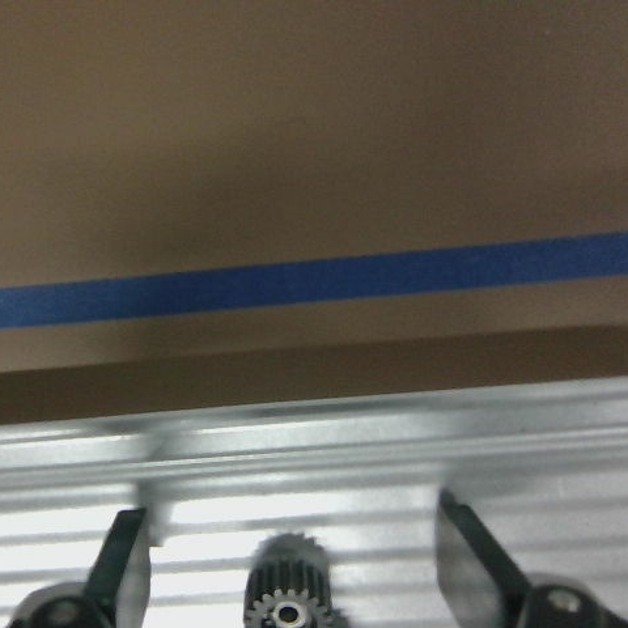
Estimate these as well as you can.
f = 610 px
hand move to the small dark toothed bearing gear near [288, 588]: Left 0.1 inches / down 0.2 inches / back 0.7 inches
